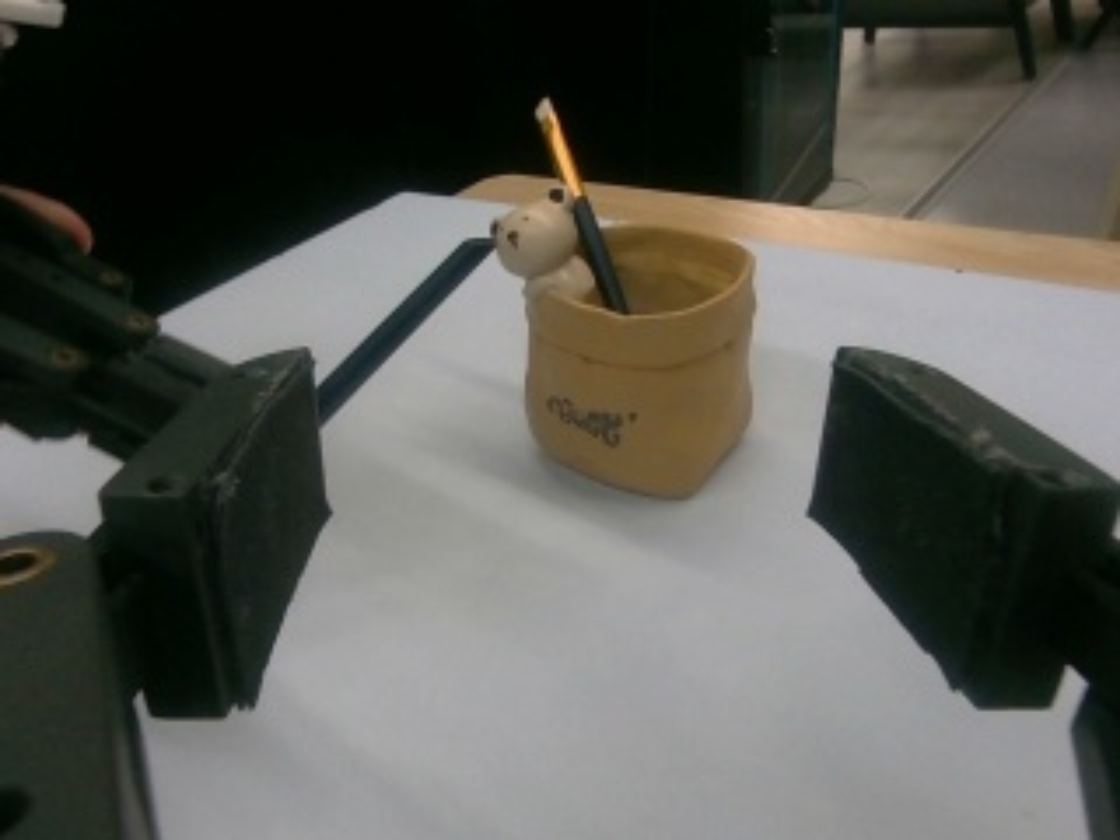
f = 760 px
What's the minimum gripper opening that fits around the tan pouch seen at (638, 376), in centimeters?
7.5cm
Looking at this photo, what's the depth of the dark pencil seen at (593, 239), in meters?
0.275m
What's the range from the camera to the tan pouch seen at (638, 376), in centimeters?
24.4cm
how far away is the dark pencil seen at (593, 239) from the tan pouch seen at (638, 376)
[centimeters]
6.1cm
